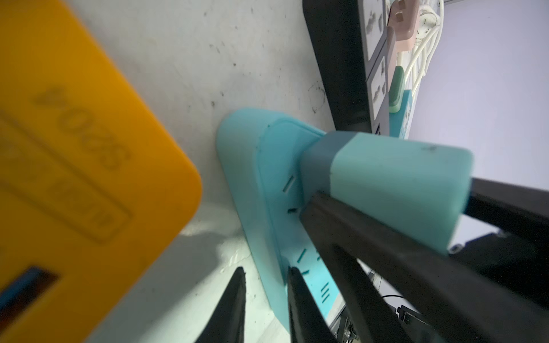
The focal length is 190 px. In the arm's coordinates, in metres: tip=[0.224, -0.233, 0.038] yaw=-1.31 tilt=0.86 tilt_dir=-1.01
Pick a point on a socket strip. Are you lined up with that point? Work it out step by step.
Socket strip: pixel (246, 166)
Where the gripper would land if lowered straight down: (268, 280)
Offset right in the picture ≈ -0.012 m
Offset up in the picture ≈ 0.056 m
Picture right, in the arm's axes = (cos(yaw), sin(yaw)) = (cos(-1.31), sin(-1.31)) = (0.258, -0.966)
Picture up, in the arm's axes = (-sin(yaw), cos(yaw)) = (0.966, 0.258)
Move = offset right * picture right + offset up * picture up = -0.012 * (0.258, -0.966) + 0.056 * (0.966, 0.258) = (0.051, 0.026) m
Target = tip + move = (0.224, -0.233) + (0.051, 0.026) = (0.275, -0.207) m
Length of the move = sqrt(0.051^2 + 0.026^2) = 0.057 m
Lined up (within 0.02 m)? 0.057 >= 0.02, so no
